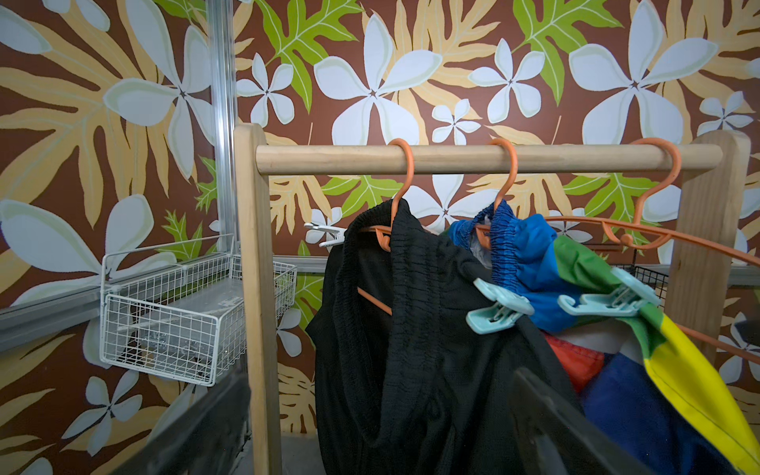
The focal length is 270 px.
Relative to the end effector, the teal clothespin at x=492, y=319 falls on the right.
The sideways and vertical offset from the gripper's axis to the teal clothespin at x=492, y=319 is 7.8 centimetres to the right and 4.2 centimetres down.
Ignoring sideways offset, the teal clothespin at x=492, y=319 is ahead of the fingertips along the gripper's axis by 7.6 centimetres.
